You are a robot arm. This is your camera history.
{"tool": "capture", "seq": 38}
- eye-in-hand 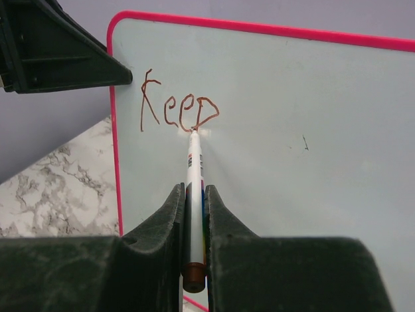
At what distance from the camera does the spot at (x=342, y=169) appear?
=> ~17.6 cm
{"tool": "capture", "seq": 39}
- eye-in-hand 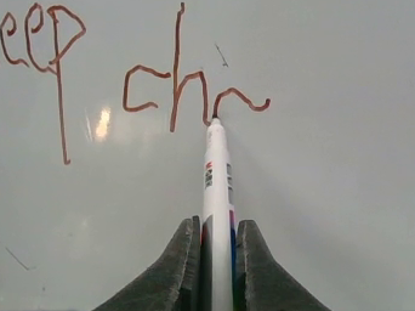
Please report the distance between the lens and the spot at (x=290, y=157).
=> ~20.9 cm
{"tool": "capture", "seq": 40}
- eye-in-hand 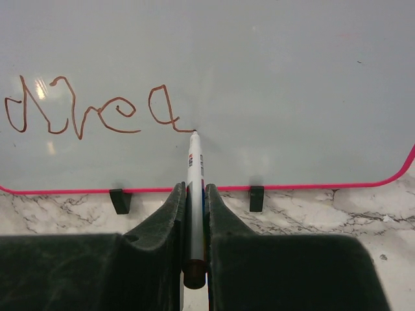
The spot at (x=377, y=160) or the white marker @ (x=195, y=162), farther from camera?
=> the spot at (x=377, y=160)
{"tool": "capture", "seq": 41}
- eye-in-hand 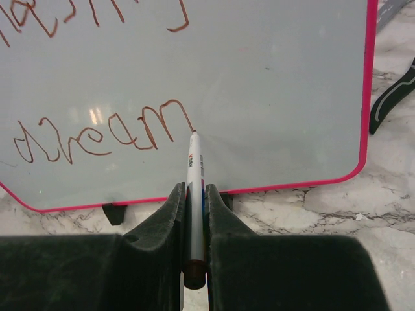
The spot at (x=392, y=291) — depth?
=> ~20.9 cm
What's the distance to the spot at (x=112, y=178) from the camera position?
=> ~28.3 cm
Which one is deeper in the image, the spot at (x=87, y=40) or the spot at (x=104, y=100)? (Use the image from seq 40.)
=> the spot at (x=104, y=100)
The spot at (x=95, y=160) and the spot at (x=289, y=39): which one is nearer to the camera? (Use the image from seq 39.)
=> the spot at (x=289, y=39)
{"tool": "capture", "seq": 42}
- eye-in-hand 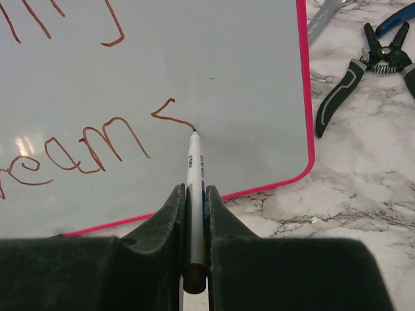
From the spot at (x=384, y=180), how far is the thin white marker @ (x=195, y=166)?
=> ~20.3 cm
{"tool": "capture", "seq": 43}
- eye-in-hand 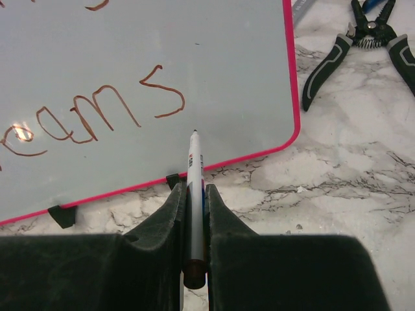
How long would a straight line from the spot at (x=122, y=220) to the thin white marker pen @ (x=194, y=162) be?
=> ~17.2 cm
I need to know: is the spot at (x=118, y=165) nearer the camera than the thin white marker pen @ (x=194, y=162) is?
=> no
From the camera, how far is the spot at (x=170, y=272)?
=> ~6.8 cm
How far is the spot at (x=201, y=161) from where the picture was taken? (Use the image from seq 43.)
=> ~16.9 cm
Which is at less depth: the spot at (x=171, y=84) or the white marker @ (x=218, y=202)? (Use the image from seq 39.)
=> the white marker @ (x=218, y=202)
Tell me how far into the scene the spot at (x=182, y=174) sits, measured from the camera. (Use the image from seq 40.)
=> ~24.7 cm
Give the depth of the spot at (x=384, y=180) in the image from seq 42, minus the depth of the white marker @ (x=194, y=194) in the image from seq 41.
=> 12.0 cm
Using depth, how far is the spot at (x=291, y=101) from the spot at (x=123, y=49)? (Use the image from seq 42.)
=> ~12.3 cm
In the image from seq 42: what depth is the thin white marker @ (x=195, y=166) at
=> ~15.9 cm
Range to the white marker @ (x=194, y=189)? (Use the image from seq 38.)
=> ~14.0 cm
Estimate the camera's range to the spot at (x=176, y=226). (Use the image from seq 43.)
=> ~8.7 cm
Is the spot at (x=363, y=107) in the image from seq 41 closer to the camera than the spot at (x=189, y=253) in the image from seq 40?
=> no
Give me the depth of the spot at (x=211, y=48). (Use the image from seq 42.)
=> ~17.1 cm
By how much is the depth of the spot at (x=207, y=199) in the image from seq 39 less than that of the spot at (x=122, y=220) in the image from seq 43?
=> 13.6 cm
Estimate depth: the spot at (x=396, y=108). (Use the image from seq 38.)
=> ~14.8 cm
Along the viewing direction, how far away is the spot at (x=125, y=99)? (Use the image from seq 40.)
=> ~19.7 cm
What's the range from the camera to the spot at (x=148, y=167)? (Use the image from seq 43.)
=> ~25.8 cm
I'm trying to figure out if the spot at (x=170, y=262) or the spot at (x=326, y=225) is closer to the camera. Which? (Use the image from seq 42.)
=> the spot at (x=170, y=262)
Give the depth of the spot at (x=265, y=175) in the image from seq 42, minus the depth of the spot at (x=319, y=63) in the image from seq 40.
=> 7.6 cm
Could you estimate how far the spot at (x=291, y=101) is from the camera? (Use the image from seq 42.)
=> ~19.7 cm
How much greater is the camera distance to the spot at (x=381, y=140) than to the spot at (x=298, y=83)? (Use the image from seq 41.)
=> ~6.9 cm
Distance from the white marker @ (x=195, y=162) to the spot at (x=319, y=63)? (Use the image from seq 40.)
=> ~10.6 cm
